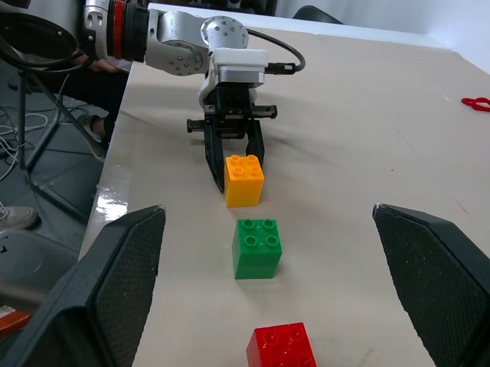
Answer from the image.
For the red cube at pixel x=281, y=345 to reach the green cube at pixel x=257, y=251, which vertical direction in the image does it need to move?
Up
i want the orange-yellow brick at pixel x=243, y=176 where the red cube at pixel x=281, y=345 is. how far left/right, up/down and forward/back in camera terms?
Right 20 millimeters, down 99 millimeters, back 97 millimeters
With the gripper camera view in mind, would the orange-yellow brick at pixel x=243, y=176 be wider than 50 millimeters? Write 1 for yes and 0 for no.
0
